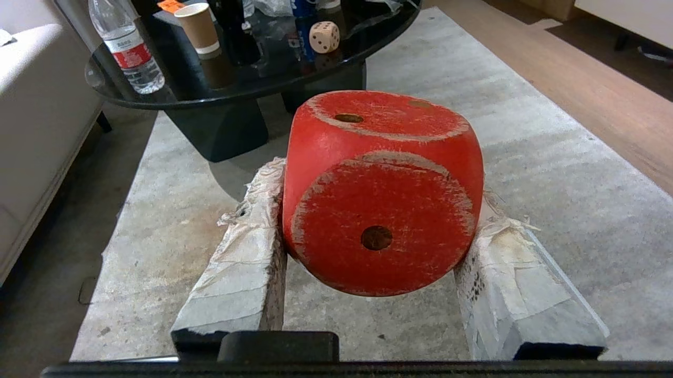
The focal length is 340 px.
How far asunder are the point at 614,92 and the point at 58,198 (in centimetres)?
202.6

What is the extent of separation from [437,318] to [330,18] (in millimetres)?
762

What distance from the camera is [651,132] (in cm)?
100.4

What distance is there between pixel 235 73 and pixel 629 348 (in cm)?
94.1

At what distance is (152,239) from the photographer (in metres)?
1.015

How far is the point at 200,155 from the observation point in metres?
1.271

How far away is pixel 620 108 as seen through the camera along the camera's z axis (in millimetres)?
1100

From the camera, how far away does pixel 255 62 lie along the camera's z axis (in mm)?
737

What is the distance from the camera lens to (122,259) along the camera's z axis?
97.8 cm

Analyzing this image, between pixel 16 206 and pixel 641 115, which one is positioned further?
pixel 641 115

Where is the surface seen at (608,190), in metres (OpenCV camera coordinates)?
(0.718, -0.004, 0.879)

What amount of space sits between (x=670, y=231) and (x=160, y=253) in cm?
130.2

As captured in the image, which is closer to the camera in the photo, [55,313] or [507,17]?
[55,313]

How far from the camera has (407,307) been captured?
2.452ft

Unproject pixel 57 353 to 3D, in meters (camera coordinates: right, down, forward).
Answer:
(-0.668, 0.386, 0.802)

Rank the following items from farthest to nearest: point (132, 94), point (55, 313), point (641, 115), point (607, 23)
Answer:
point (607, 23)
point (641, 115)
point (55, 313)
point (132, 94)

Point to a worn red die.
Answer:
(381,189)

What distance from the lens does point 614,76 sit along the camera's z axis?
1223 millimetres
